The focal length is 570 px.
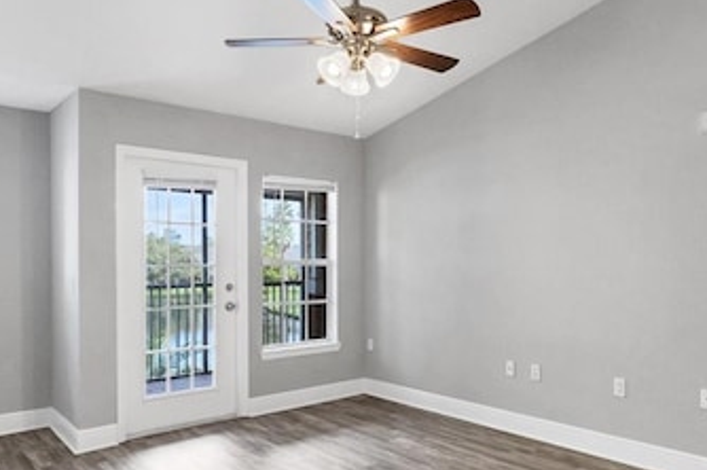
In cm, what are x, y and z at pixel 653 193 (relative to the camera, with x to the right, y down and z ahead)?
(193, -26, 364)

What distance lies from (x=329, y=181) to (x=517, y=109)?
6.30ft

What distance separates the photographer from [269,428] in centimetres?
453

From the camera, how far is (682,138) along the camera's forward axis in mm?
3517

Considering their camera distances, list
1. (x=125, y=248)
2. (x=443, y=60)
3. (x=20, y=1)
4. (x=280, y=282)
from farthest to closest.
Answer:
(x=280, y=282)
(x=125, y=248)
(x=20, y=1)
(x=443, y=60)

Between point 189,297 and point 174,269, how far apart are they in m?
0.26

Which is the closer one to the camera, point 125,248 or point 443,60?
point 443,60

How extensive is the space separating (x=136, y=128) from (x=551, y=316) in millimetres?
3384

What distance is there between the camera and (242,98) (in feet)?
15.2

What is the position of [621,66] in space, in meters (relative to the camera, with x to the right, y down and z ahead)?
(1.79, -1.11, 3.83)

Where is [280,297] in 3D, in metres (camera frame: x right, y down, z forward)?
(-0.66, 0.59, 5.28)

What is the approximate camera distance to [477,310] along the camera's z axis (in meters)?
4.68

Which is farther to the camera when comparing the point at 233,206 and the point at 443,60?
the point at 233,206

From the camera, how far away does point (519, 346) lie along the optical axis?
435cm

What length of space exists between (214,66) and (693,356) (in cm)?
364

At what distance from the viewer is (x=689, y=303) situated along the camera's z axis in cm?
344

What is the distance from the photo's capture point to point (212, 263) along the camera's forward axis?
15.8 feet

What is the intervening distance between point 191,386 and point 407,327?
196cm

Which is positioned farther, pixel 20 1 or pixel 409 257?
pixel 409 257

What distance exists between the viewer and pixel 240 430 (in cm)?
447

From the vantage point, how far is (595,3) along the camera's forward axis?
3.96m

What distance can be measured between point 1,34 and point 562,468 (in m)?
4.30

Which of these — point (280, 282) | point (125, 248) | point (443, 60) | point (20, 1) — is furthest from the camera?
point (280, 282)
